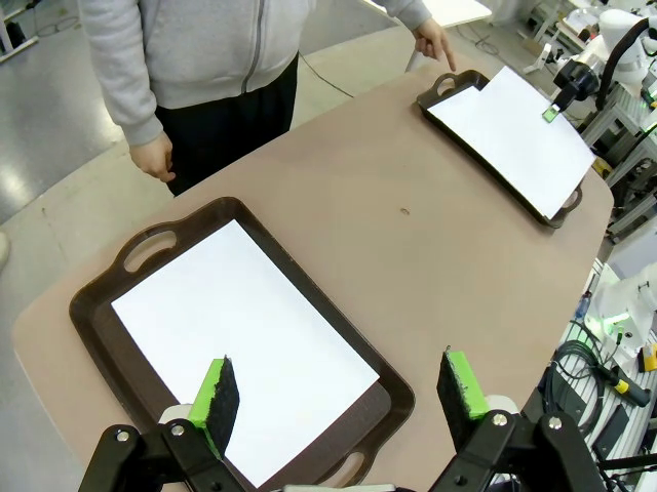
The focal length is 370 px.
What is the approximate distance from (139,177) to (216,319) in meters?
1.351

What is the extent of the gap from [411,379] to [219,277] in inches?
11.48

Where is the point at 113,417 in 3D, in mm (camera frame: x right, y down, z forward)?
(-267, 209, 377)

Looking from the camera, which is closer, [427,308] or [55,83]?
[427,308]

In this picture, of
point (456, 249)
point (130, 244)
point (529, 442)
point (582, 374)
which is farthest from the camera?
point (582, 374)

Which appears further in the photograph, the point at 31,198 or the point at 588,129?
the point at 588,129

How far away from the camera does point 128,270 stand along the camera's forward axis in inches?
18.01

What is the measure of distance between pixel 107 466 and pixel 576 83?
90.3 centimetres

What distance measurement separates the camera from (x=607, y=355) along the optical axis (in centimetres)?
70.4

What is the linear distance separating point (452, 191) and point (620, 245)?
1869mm

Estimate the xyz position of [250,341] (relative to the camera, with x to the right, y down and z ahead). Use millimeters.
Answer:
(-95, 114, 449)

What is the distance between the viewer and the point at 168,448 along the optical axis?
0.085 meters

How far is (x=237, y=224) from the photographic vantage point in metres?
0.515

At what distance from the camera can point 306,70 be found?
207.0 centimetres

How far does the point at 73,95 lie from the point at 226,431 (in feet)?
7.677

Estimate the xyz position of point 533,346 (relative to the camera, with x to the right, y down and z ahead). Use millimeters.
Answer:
(338, 157, 530)

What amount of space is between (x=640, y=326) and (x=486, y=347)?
54.0 centimetres

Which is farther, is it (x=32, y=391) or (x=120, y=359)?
(x=32, y=391)

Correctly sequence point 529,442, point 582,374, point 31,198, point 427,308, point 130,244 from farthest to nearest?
point 31,198, point 582,374, point 427,308, point 130,244, point 529,442

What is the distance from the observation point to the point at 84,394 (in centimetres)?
38.0

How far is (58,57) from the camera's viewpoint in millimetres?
1807

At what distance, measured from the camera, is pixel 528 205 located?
2.082ft

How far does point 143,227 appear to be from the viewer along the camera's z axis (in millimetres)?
486
